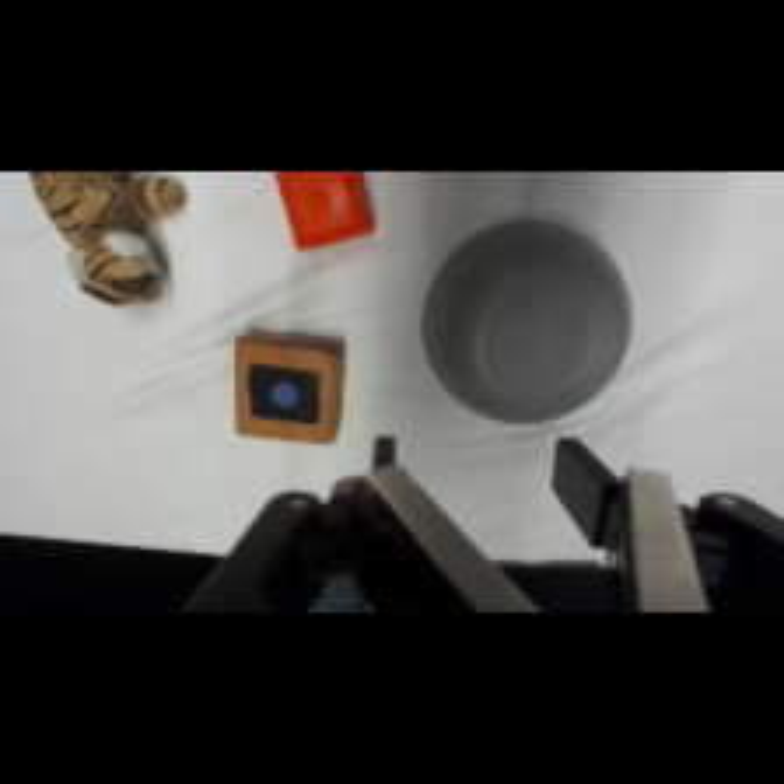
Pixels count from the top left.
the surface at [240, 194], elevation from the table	0.0 centimeters
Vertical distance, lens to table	38.0 centimeters
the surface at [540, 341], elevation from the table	6.7 centimeters
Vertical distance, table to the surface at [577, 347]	6.7 centimeters
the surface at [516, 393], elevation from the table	6.5 centimeters
